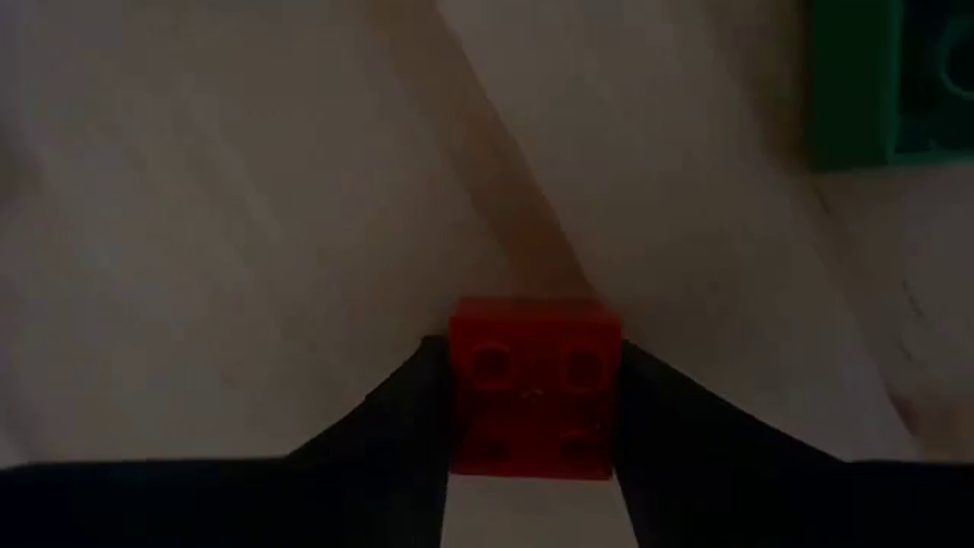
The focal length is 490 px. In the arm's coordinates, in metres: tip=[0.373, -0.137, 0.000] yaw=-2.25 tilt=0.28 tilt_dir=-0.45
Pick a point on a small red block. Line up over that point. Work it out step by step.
Small red block: at (536, 349)
Going straight down, the gripper lands at: (535, 364)
Gap right in the picture ≈ -0.001 m
Gap up in the picture ≈ 0.009 m
Picture right, in the arm's axes = (cos(yaw), sin(yaw)) = (cos(-2.25), sin(-2.25)) = (-0.628, -0.778)
Picture up, in the arm's axes = (-sin(yaw), cos(yaw)) = (0.778, -0.628)
Move = gap right × picture right + gap up × picture up = -0.001 × (-0.628, -0.778) + 0.009 × (0.778, -0.628) = (0.008, -0.005) m
Goal = tip + move = (0.373, -0.137) + (0.008, -0.005) = (0.381, -0.142) m
Distance to move = √(0.008² + (-0.005)²) = 0.009 m
Lined up before the move (within 0.02 m)? 0.009 < 0.02, so yes
